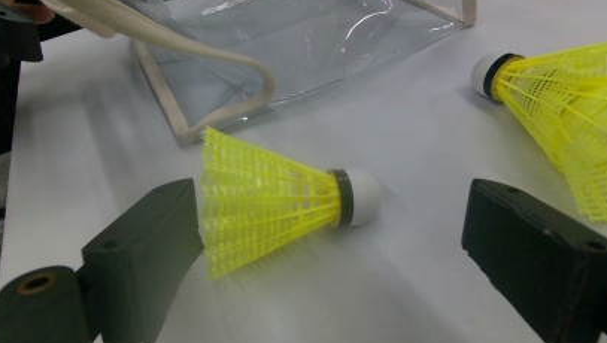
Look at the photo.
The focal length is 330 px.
<question>Taking depth into account, what's the distance between the surface at column 497, row 254 and the surface at column 93, row 234? No need to be exact. Don't use digits.</question>
<answer>Nineteen centimetres.</answer>
<question>Give the range difference of the surface at column 123, row 106 relative to the surface at column 497, row 254. No need to be exact. Don't use digits.</question>
<answer>Seventeen centimetres.</answer>
<question>What distance separates the surface at column 178, row 58 from the camera? No need to be exact. Don't use digits.</question>
<answer>Twenty-eight centimetres.</answer>
<question>Depth estimate for the surface at column 337, row 185, please. No need to be exact. Don't use digits.</question>
<answer>Fourteen centimetres.</answer>
<question>From where the camera sits, does the surface at column 370, row 81 lie nearer than the surface at column 222, row 43?</question>
<answer>Yes.</answer>
